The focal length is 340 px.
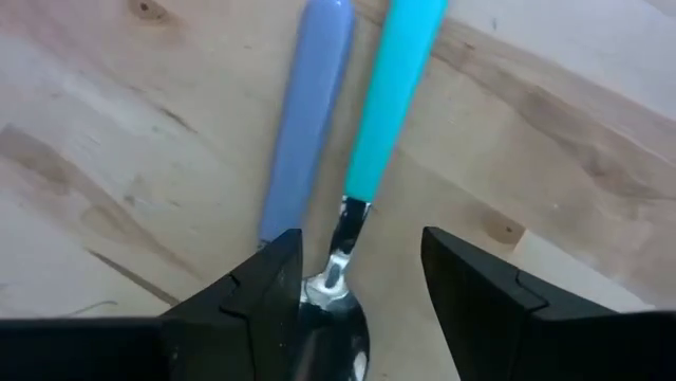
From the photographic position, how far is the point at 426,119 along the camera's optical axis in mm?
122

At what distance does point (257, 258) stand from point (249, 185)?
48mm

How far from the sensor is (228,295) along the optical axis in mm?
65

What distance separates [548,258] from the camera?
0.387ft

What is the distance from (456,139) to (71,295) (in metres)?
0.15

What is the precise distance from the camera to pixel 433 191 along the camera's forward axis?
0.12 metres

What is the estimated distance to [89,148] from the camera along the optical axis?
0.13m

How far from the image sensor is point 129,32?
13.0 cm

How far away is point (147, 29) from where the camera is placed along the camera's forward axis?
0.13 metres

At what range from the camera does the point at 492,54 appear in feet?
0.40

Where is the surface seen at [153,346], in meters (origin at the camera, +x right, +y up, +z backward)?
(-0.019, -0.016, -0.035)

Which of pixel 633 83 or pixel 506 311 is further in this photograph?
pixel 633 83

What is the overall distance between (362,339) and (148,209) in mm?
91

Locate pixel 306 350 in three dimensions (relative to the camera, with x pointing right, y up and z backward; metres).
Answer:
(-0.011, -0.052, -0.112)

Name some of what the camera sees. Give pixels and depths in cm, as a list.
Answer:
- teal-handled spoon [393, 95]: 11.6 cm
- lavender-handled spoon [304, 116]: 11.9 cm

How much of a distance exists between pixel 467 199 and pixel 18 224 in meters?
0.17

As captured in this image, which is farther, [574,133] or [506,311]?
[574,133]
